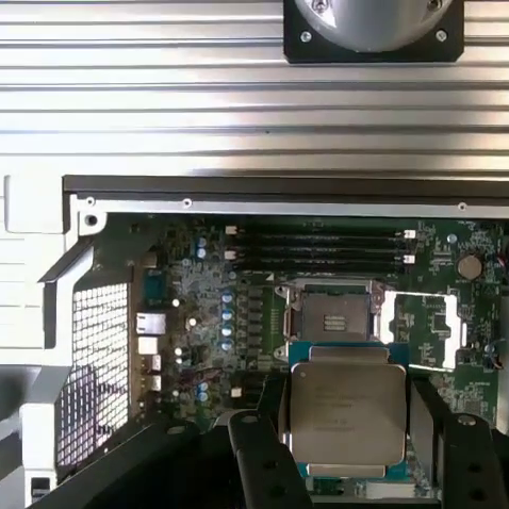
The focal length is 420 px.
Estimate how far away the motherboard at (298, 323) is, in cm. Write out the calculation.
True span ≈ 30.4 cm
Edges: (136, 321), (498, 326)
Span in pixels = √((498 - 136)² + (326 - 321)²) = 362 px
Depth = focal length · true span / span in pixels = 420 · 30.4 / 362 = 35.3 cm
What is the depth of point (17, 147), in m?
0.387
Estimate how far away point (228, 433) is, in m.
0.112
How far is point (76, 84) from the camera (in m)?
0.384
